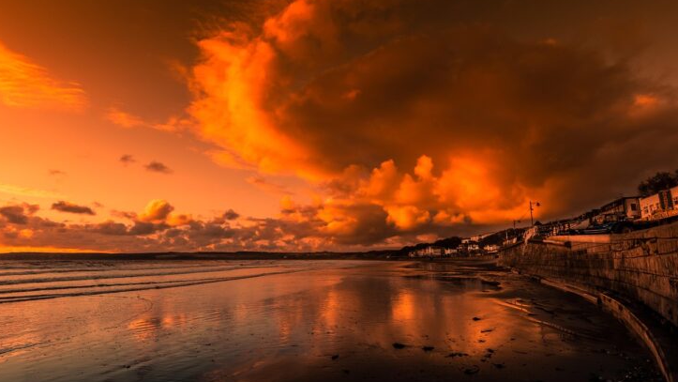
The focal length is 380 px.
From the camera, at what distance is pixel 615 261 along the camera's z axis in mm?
20147

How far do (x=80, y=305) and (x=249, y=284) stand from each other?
17303mm

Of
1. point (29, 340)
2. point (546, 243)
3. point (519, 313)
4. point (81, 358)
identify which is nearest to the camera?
point (81, 358)

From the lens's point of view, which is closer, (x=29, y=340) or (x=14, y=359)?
(x=14, y=359)

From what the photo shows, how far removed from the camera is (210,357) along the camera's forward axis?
1195 centimetres

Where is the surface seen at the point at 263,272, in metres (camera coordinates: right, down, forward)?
(-13.78, 15.06, 69.67)

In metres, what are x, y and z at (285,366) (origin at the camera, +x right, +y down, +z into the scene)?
(-1.54, 5.04, 10.88)

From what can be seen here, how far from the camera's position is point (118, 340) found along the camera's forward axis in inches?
579

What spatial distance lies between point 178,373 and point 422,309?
13939mm

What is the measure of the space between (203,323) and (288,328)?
4.60 m

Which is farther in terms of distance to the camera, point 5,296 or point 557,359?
point 5,296

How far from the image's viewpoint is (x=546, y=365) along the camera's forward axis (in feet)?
34.3

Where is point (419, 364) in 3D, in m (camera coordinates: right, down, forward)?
(2.26, 4.88, 10.64)

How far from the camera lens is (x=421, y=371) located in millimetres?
10057

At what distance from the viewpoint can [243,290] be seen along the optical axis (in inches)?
1347

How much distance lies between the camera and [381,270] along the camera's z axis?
7527 cm

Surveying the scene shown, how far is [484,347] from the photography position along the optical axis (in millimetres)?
12428

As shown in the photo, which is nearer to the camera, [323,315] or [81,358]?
[81,358]

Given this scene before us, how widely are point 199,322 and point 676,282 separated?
61.0 feet

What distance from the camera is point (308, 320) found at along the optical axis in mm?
18112

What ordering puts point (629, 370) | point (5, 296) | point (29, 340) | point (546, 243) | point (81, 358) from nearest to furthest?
point (629, 370) → point (81, 358) → point (29, 340) → point (5, 296) → point (546, 243)

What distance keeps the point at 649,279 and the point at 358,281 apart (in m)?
32.1

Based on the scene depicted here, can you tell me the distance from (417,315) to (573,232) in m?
30.4
